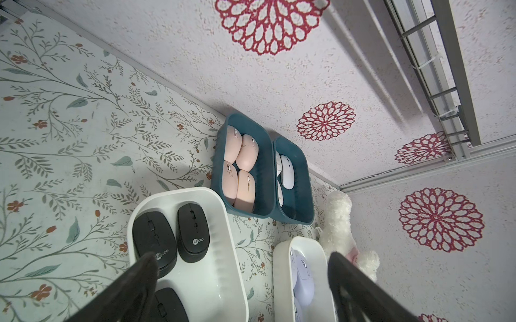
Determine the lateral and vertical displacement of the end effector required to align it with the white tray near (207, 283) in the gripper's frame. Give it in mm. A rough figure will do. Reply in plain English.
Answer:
For a straight-on approach to the white tray near (207, 283), shift the end effector 71 mm left and 256 mm down.
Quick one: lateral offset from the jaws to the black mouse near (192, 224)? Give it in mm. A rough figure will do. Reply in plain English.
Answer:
Laterally, the black mouse near (192, 224) lies away from the gripper tips by 98 mm left.
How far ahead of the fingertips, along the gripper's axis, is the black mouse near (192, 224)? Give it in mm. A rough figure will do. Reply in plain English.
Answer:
Along the gripper's pointing direction, the black mouse near (192, 224) lies ahead of the fingertips by 185 mm.
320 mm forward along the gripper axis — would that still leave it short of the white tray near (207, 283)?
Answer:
no
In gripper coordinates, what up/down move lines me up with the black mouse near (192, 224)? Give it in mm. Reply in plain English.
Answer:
The up/down offset of the black mouse near (192, 224) from the tool axis, in gripper coordinates, is 163 mm down.
